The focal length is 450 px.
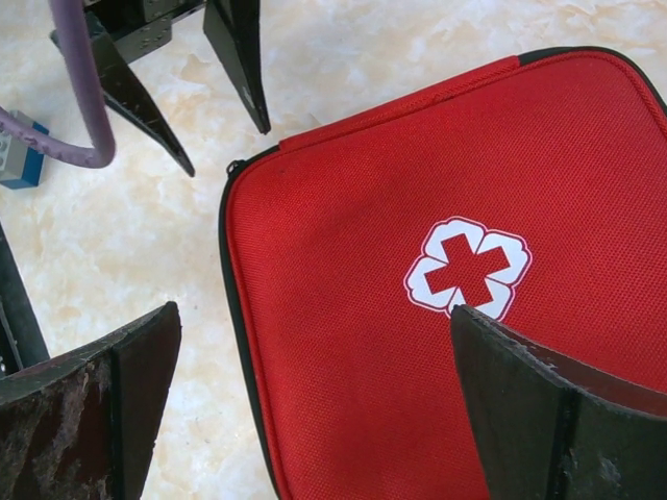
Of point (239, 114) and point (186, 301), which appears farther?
point (239, 114)

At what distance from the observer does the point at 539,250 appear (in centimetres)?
23.3

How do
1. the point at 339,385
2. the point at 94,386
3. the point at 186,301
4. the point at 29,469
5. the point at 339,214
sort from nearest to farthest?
the point at 29,469, the point at 94,386, the point at 339,385, the point at 339,214, the point at 186,301

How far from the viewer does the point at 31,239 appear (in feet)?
1.378

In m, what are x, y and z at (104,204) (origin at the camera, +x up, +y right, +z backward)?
(0.042, -0.213, -0.414)

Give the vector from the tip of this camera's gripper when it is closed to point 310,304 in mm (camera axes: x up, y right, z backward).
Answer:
(-9, -7, -101)

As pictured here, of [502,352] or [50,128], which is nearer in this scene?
[502,352]

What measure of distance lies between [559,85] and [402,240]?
127mm

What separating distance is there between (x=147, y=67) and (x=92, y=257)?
0.662ft

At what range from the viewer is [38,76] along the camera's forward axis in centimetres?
47.8

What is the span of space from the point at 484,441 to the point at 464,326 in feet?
0.107

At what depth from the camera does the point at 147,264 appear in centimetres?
38.7

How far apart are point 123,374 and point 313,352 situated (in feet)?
0.474

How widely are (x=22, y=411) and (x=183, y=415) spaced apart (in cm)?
29.9

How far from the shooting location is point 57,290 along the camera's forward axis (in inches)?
15.67

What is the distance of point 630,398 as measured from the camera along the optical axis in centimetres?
7.6

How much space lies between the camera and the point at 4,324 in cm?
40.8

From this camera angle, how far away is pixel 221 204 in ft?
0.914

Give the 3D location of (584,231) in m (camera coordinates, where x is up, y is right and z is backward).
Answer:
(0.009, 0.128, -0.231)

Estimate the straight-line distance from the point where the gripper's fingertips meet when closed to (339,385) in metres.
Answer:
0.099

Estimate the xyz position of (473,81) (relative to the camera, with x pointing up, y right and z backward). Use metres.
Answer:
(0.103, 0.086, -0.276)

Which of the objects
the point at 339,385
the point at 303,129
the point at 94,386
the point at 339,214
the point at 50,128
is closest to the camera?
the point at 94,386

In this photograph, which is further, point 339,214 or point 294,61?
point 294,61

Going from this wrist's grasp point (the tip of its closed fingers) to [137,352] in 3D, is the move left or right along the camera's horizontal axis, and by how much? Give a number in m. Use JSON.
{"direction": "left", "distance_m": 0.043}

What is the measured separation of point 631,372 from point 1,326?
487 mm

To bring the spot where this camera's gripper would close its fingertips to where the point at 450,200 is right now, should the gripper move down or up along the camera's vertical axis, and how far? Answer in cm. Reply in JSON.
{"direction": "up", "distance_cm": 4.9}

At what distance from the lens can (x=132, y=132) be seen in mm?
432
